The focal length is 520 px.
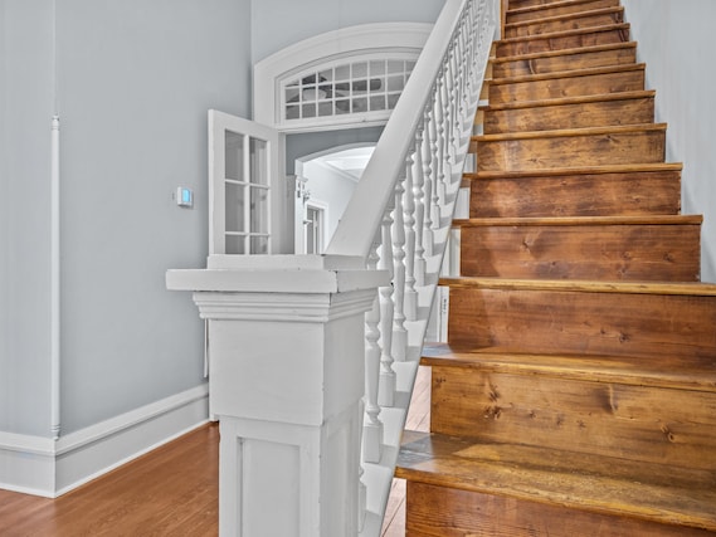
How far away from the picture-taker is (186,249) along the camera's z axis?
3.10 metres

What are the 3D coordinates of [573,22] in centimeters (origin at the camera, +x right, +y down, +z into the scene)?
(126, -144, 306)

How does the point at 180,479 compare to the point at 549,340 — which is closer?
the point at 549,340

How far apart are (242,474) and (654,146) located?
1.87 metres

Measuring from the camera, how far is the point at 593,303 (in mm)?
1341

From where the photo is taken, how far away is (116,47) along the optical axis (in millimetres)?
2581

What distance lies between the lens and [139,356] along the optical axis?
273 centimetres

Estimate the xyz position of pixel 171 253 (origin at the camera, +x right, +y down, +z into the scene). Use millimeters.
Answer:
(-1061, -86, 2974)

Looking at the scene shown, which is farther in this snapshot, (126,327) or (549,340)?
(126,327)

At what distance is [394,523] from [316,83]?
2.91 metres

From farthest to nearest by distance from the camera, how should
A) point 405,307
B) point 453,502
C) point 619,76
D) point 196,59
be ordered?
point 196,59 > point 619,76 > point 405,307 > point 453,502

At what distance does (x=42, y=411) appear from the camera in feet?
7.36

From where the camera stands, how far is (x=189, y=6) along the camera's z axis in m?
3.09

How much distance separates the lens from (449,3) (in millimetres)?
1872

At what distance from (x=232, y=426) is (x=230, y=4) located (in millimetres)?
3508

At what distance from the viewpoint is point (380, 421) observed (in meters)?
1.06

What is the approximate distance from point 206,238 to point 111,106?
0.96 m

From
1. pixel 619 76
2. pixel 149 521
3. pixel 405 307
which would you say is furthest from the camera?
pixel 619 76

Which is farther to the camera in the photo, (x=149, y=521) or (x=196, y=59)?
(x=196, y=59)

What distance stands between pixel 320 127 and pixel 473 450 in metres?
2.95

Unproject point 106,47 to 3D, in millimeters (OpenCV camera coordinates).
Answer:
(-1217, -1070, 2525)

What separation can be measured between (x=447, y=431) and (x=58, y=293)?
1.84 meters

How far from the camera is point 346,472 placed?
2.51 ft
